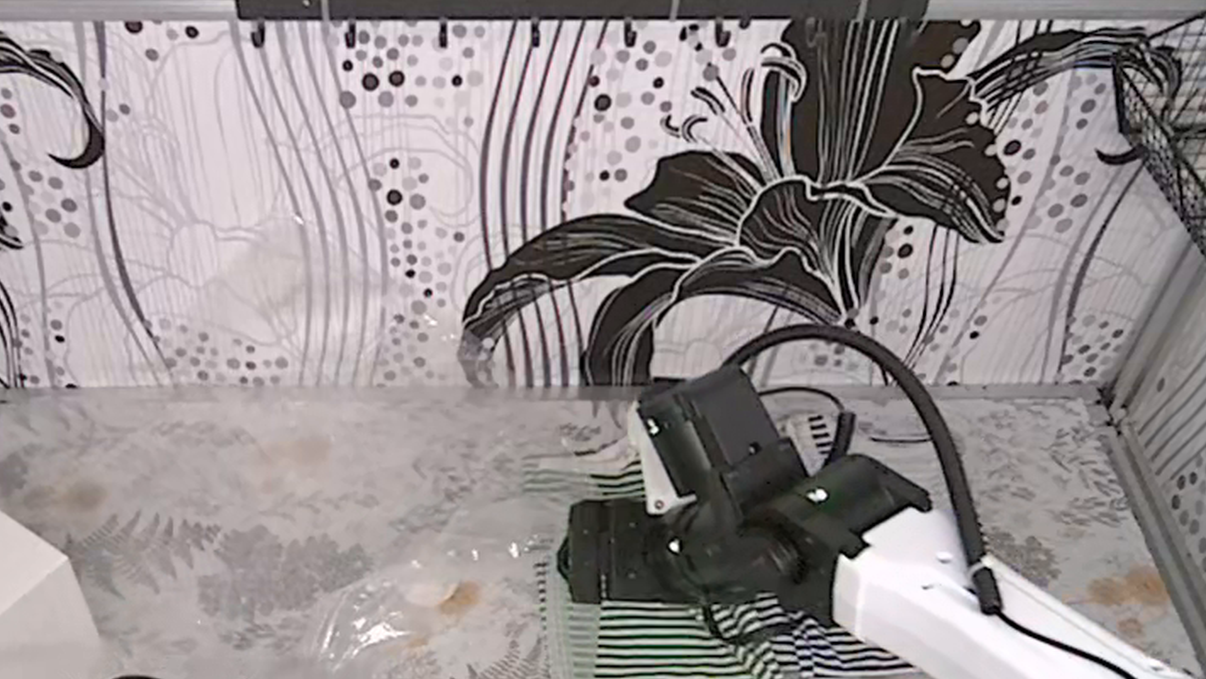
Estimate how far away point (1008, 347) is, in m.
1.239
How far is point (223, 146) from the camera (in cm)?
106.4
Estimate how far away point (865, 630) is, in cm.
61.4
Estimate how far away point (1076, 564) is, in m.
1.107
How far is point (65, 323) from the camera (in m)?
1.205
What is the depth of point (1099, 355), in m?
1.245
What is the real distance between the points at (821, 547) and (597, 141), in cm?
57.6
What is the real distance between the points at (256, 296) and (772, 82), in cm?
50.4
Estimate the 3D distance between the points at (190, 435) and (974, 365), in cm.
78.6
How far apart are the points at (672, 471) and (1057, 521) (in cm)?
59.8
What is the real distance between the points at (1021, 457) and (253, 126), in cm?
77.2
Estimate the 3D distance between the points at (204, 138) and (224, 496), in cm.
32.1
